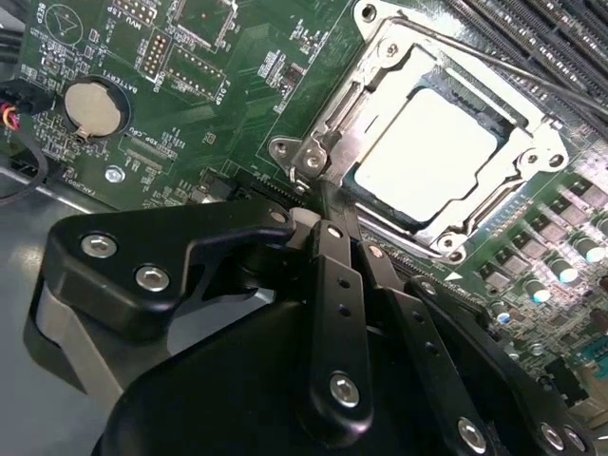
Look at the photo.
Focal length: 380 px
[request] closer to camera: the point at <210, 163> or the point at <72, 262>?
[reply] the point at <72, 262>
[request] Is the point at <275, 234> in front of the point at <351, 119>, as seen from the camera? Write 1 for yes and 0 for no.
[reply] 1
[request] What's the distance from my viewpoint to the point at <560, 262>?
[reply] approximately 6.8 inches
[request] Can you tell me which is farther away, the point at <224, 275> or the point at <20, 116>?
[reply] the point at <20, 116>
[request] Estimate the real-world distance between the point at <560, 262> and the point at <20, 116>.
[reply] approximately 9.4 inches
